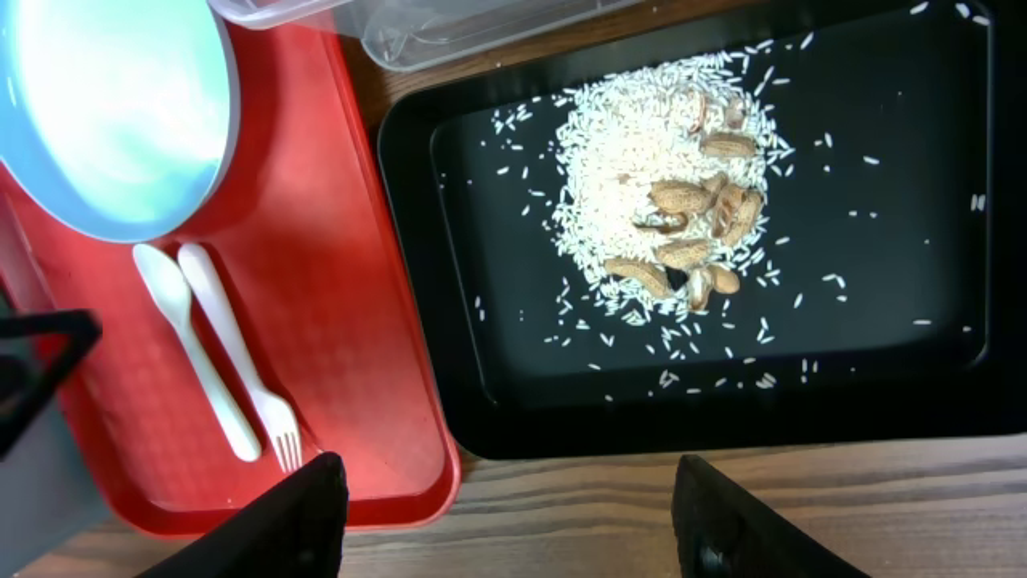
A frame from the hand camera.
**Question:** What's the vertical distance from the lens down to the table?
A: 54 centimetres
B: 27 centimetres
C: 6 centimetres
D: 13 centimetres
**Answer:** B

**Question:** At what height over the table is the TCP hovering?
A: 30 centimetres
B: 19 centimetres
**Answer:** B

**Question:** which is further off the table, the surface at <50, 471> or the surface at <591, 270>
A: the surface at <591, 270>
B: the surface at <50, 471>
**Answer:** B

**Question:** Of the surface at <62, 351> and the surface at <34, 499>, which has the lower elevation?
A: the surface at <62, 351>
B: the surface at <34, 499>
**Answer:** B

